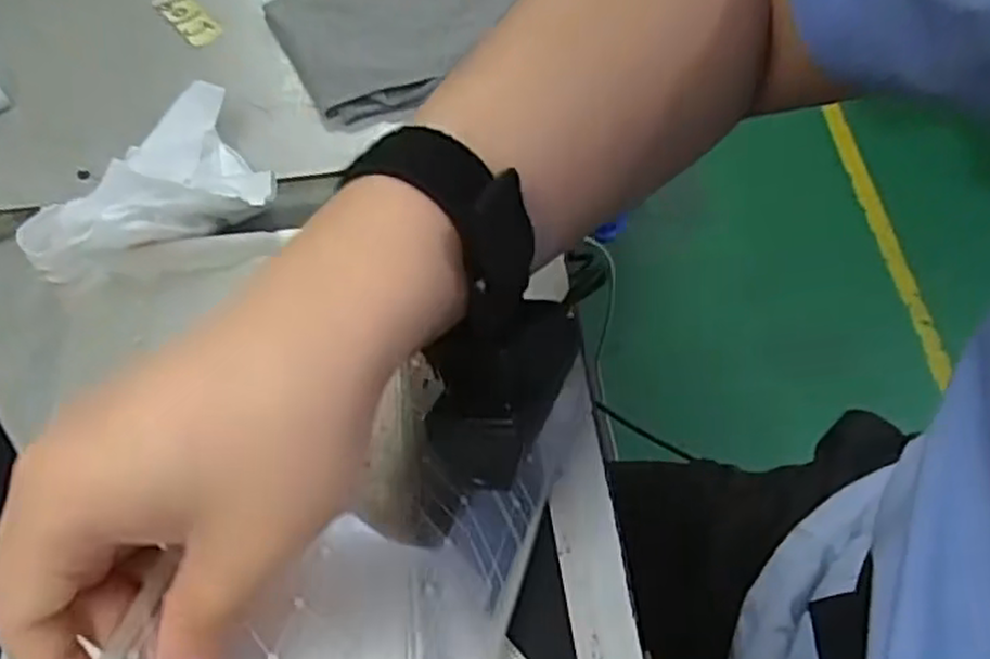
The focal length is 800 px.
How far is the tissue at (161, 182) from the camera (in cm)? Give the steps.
Edge pixels: (27, 260), (225, 96)
Physical size ≈ 12.1 cm
Size in the image = √((225 − 27)² + (260 − 96)²) = 257 px
Depth = focal length × physical size / size in the image = 800 × 12.1 / 257 = 37.7 cm
